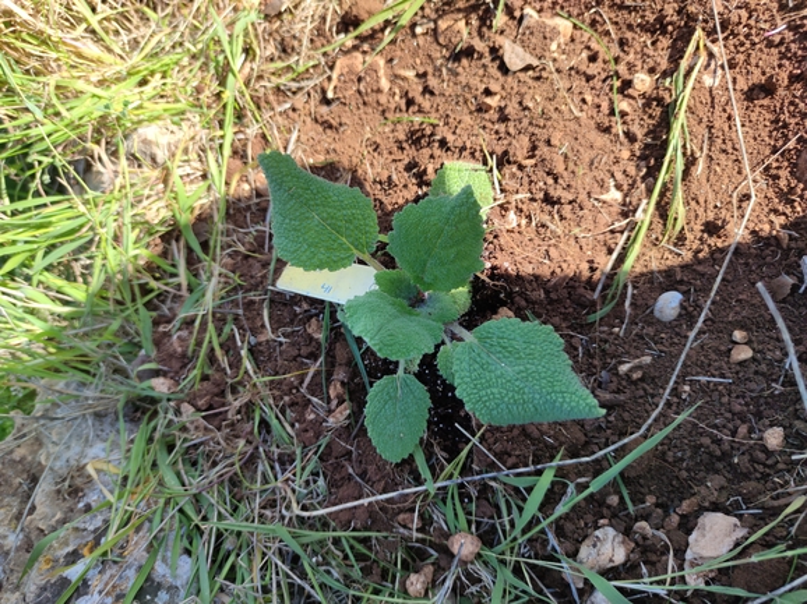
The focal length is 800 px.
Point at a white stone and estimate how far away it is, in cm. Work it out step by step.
Position in the image: (711, 543)
Edges: (687, 583), (729, 516)
Apparent span = sqrt((729 - 687)^2 + (583 - 516)^2) = 79 px
Physical span: about 4.3 cm
Distance = focal length * physical span / apparent span = 800 * 4.3 / 79 = 43.5 cm
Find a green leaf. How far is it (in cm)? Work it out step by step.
Position in the image: (520, 375)
Edges: (453, 348), (603, 410)
Apparent span = sqrt((603 - 453)^2 + (410 - 348)^2) = 162 px
Physical span: about 8.9 cm
Distance = focal length * physical span / apparent span = 800 * 8.9 / 162 = 44.0 cm
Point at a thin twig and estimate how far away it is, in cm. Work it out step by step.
Position in the image: (619, 248)
Edges: (594, 297), (645, 198)
Apparent span = sqrt((645 - 594)^2 + (297 - 198)^2) = 111 px
Physical span: about 7.1 cm
Distance = focal length * physical span / apparent span = 800 * 7.1 / 111 = 51.2 cm
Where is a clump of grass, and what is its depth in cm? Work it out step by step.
Position in the image: (666, 172)
Edges: (596, 320), (700, 29)
Apparent span = sqrt((700 - 596)^2 + (320 - 29)^2) = 309 px
Physical span: about 19.3 cm
Distance = focal length * physical span / apparent span = 800 * 19.3 / 309 = 50.0 cm
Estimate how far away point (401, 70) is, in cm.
57.3
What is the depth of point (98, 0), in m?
0.626
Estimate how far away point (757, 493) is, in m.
0.440
